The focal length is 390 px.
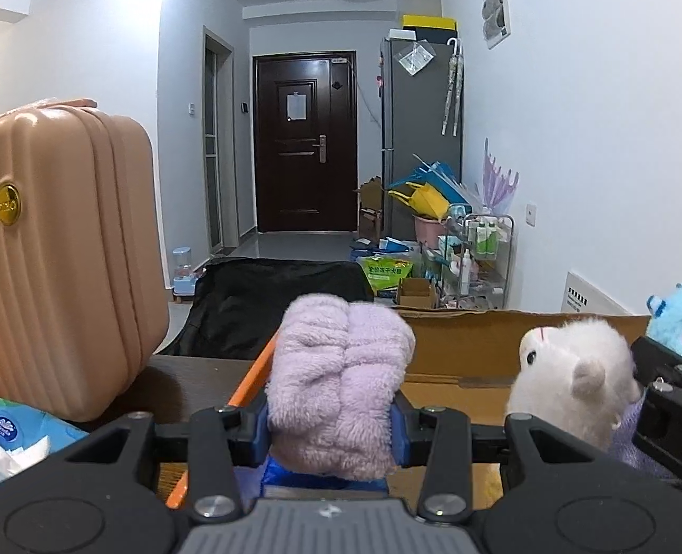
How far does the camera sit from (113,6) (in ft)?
6.149

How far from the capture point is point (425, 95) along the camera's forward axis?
2.487m

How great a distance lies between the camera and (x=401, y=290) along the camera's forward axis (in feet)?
6.744

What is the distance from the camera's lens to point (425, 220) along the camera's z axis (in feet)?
7.862

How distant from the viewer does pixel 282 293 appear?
3.333ft

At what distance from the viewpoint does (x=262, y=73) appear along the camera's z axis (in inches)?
157.49

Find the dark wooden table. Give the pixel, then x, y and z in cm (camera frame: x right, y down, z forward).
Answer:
[197,375], at (-12.9, 8.8, 33.1)

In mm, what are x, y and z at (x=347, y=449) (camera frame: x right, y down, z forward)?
(2, 57, 121)

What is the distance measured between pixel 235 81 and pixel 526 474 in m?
4.122

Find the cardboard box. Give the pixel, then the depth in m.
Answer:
(471, 333), 0.304 m

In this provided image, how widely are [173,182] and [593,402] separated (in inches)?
108.40

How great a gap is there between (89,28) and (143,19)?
18.14 inches

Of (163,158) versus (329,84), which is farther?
(329,84)

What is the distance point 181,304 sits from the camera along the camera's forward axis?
2.491m

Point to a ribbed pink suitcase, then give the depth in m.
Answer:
[33, 270], 0.190 m

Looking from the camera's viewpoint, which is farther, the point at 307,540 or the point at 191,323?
the point at 191,323

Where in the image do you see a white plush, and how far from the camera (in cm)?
(574, 380), 12.8 cm

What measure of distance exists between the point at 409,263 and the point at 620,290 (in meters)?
1.597

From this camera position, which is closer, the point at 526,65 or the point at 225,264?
the point at 225,264

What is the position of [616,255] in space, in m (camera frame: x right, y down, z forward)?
(0.777, -0.068, 0.913)

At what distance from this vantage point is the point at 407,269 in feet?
7.893
